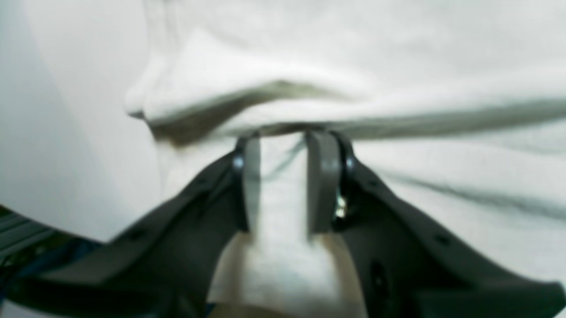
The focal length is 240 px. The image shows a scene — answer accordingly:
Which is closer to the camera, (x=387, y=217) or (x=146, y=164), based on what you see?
(x=387, y=217)

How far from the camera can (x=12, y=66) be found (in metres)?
0.14

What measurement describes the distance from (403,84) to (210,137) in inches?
3.79

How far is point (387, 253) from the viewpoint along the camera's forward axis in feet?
0.23

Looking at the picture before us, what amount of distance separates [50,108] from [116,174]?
2.26 inches

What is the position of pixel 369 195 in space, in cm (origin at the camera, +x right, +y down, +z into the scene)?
(2.7, 1.1, 7.8)

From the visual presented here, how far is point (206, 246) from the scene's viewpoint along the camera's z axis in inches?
3.03

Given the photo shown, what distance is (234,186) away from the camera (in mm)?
90

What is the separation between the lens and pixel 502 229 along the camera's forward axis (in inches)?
4.26

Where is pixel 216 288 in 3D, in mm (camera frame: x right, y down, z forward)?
(-39, 70, 132)

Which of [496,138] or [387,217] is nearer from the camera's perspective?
[387,217]

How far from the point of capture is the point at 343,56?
0.368 ft

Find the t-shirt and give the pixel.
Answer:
(398, 66)

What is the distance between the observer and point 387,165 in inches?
4.45

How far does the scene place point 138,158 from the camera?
0.443 ft

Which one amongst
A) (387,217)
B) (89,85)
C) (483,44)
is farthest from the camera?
(89,85)

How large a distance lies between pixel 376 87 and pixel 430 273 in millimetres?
82

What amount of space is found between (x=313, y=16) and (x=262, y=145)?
63mm
